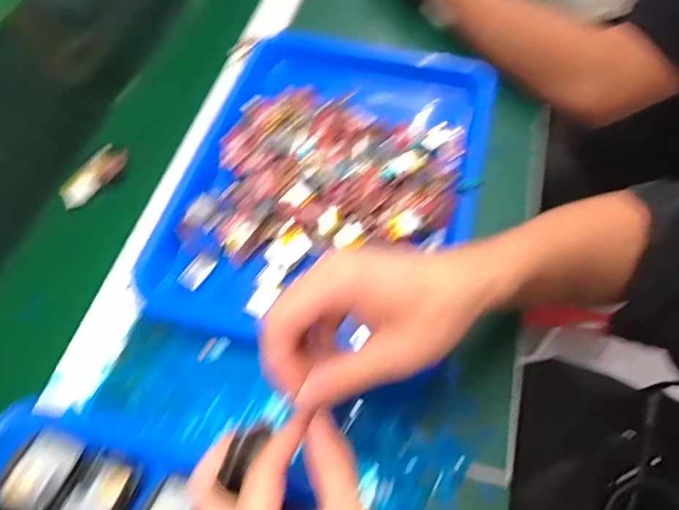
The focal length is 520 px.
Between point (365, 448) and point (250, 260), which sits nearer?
point (365, 448)

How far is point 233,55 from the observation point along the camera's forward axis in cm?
56.8

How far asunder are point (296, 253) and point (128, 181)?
0.690 feet

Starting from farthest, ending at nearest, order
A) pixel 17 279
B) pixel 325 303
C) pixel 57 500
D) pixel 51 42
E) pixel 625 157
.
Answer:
pixel 51 42 → pixel 625 157 → pixel 17 279 → pixel 57 500 → pixel 325 303

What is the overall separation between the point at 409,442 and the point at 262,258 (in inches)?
7.05

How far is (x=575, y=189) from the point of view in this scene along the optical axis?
71.7 cm

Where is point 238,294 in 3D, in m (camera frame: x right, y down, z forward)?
(-0.081, 0.031, 0.411)

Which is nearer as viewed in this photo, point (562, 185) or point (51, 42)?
point (562, 185)

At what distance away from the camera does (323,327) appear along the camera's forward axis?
0.262 meters

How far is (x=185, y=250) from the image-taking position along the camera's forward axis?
427 millimetres

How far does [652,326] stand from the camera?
15.70 inches

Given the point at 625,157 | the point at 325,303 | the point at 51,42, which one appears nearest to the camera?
the point at 325,303

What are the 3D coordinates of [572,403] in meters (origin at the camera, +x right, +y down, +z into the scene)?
(0.232, 0.148, 0.514)

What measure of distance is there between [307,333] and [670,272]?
0.268 metres

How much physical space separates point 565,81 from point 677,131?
0.227 m

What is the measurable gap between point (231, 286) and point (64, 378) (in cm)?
13.8

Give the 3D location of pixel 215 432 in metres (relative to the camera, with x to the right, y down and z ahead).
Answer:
(-0.088, 0.126, 0.368)

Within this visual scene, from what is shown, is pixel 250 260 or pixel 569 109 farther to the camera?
pixel 569 109

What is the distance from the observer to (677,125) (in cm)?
60.3

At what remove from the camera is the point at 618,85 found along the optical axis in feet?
1.531

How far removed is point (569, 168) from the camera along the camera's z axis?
0.697 m

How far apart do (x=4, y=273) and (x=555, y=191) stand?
67.0 centimetres

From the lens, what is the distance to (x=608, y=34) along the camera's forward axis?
1.478ft
